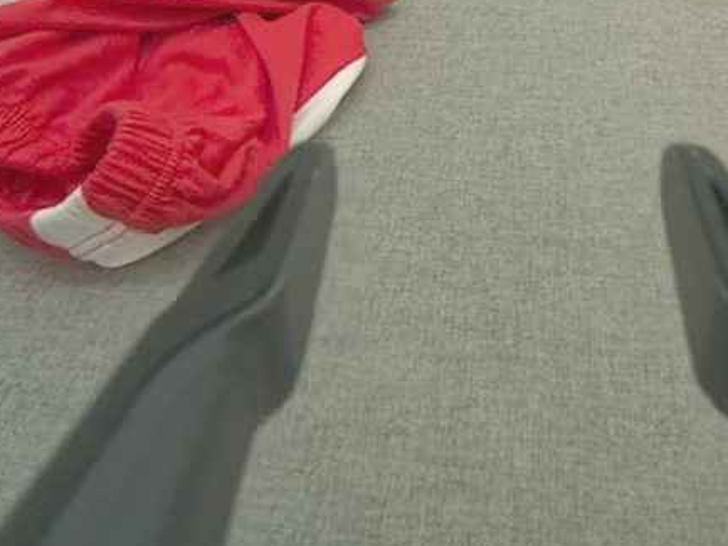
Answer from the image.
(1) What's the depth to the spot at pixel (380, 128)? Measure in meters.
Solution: 0.281
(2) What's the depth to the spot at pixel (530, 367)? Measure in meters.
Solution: 0.212
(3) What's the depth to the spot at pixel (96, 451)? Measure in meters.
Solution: 0.071
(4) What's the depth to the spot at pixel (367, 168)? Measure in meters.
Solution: 0.268
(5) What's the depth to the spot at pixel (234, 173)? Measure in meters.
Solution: 0.239
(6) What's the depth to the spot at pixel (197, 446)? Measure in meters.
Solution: 0.074
